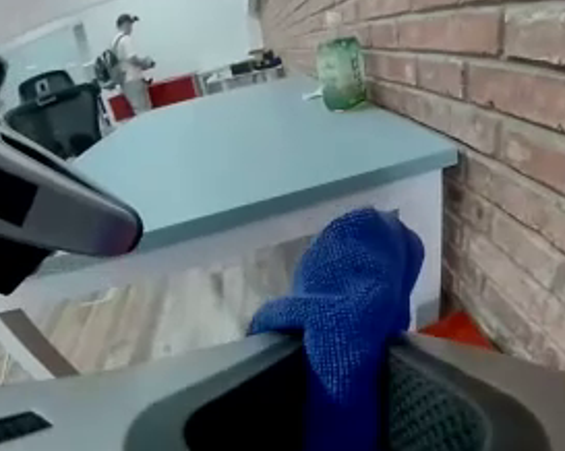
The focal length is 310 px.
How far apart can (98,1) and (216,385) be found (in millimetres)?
5085

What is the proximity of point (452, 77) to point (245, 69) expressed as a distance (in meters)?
2.331

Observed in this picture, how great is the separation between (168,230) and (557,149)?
421 mm

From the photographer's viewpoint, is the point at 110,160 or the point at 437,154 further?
the point at 110,160

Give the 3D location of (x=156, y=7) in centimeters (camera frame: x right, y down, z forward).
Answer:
(-178.7, -278.7, 349.5)

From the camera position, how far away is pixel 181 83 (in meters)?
3.962

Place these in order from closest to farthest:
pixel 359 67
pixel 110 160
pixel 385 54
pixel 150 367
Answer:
pixel 150 367
pixel 385 54
pixel 359 67
pixel 110 160

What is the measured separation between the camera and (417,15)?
1.210 ft

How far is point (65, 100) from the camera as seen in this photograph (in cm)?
158.2

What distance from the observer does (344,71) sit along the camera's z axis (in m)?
0.576

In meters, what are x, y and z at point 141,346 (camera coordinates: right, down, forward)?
(-0.586, 0.506, 1.271)

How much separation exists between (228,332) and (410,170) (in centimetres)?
106.4

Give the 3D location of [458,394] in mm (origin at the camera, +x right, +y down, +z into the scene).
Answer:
(38, 40, 61)

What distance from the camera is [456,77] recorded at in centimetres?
33.2

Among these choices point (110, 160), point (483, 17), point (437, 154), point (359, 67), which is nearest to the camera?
point (483, 17)

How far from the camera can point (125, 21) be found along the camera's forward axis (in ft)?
11.456

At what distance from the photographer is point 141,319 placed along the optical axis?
1.413m

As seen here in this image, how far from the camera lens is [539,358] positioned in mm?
313

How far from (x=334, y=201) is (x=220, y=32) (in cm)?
431.0

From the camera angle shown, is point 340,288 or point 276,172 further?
point 276,172

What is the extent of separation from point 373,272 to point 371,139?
0.395m

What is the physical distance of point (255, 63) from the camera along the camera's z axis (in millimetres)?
2331

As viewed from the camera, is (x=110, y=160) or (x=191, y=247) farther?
(x=110, y=160)
